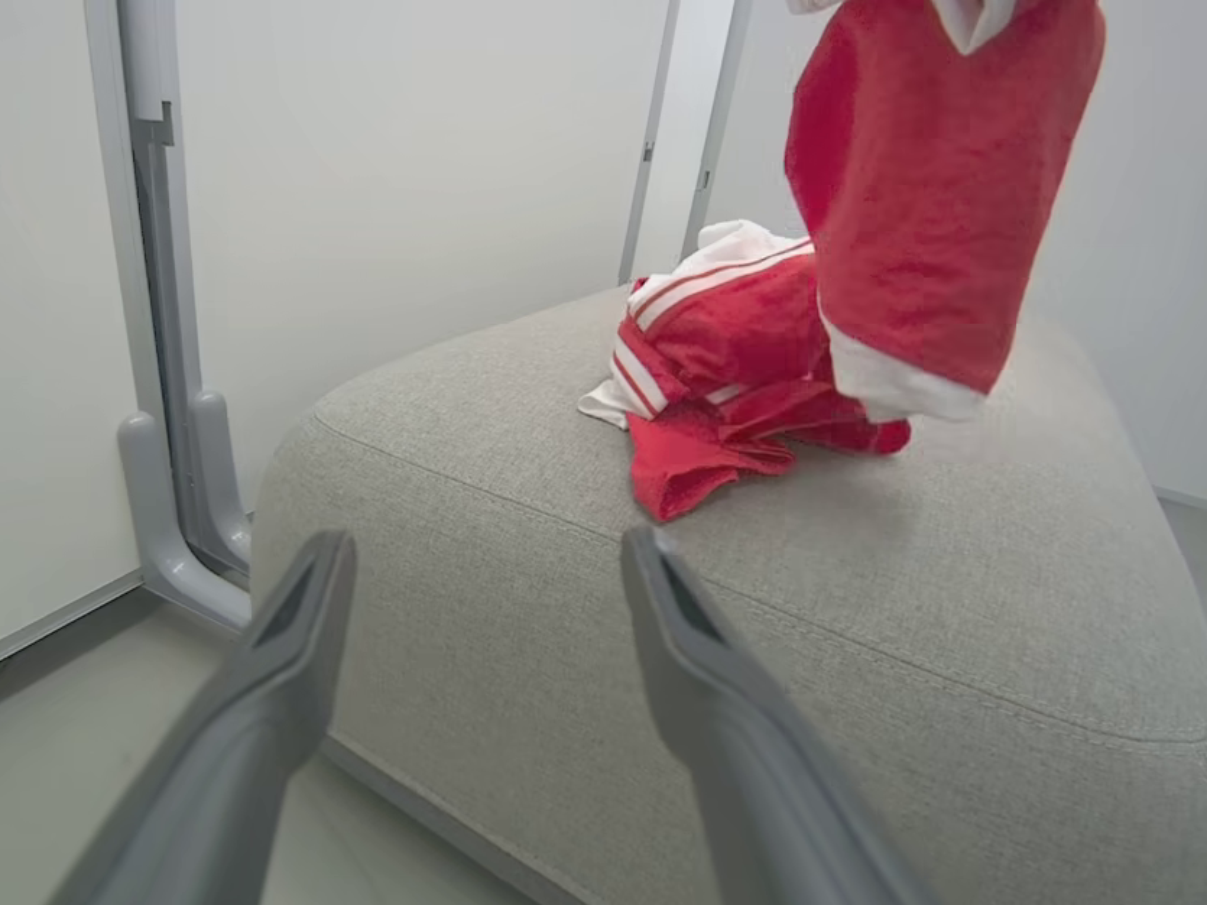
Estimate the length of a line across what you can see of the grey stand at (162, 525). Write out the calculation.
True size: about 19.6 cm
Edges: (117, 438), (213, 622)
Size in pixels = sqrt((213 - 117)^2 + (622 - 438)^2) = 208 px
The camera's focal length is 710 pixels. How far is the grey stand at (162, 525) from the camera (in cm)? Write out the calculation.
Distance = focal length * true size / size in pixels = 710 * 19.6 / 208 = 66.9 cm
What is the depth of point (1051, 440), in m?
0.457
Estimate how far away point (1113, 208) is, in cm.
107.7
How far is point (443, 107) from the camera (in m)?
0.862
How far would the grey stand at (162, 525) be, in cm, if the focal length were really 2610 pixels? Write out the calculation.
Distance = focal length * true size / size in pixels = 2610 * 19.6 / 208 = 245.9 cm
